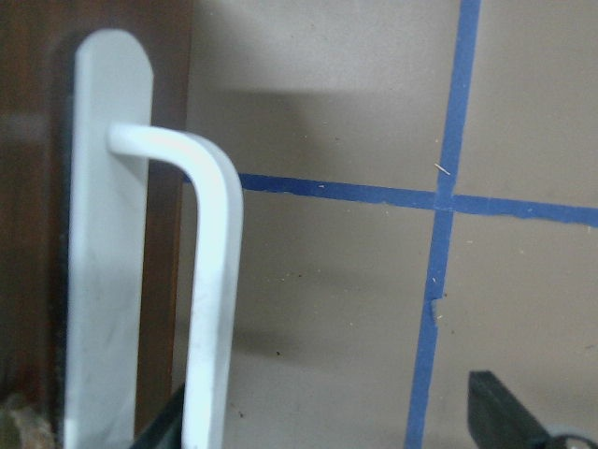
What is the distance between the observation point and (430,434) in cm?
25.2

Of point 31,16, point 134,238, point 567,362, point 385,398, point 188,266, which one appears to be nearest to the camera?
point 31,16

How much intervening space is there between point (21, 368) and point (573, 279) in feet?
0.80

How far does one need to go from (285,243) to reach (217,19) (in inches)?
5.46

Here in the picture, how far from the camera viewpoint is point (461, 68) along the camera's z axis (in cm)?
22.6

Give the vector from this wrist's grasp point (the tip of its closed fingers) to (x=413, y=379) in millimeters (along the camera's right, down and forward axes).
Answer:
(53, 31, 90)

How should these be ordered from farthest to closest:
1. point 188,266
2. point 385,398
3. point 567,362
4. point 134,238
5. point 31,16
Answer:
point 188,266, point 385,398, point 567,362, point 134,238, point 31,16

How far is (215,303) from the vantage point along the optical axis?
0.397ft

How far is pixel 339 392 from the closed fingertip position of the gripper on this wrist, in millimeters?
112

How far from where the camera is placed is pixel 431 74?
230 mm

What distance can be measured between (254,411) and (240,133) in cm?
17.5

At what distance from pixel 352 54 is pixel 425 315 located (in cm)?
15.1

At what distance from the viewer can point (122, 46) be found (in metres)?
0.13

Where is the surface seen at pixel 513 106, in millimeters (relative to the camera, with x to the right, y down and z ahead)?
(109, -62, 222)

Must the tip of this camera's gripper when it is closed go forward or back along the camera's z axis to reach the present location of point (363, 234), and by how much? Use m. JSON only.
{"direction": "forward", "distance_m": 0.088}

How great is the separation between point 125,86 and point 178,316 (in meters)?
0.18

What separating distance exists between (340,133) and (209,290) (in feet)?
0.49

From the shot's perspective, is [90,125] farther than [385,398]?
No

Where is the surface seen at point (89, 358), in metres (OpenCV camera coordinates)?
(-0.066, 0.041, 0.135)

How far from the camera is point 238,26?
0.831 feet

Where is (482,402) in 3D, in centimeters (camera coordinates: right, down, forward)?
(5.6, 5.4, 13.3)

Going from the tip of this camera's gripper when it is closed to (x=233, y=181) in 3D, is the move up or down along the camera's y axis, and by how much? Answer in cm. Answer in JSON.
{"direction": "up", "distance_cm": 7.1}

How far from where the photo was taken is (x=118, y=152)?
0.429 ft

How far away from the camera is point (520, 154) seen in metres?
0.22

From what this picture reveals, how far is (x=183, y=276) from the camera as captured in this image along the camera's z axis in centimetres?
27.8

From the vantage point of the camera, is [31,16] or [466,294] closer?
[31,16]

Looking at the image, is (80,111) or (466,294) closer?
(80,111)
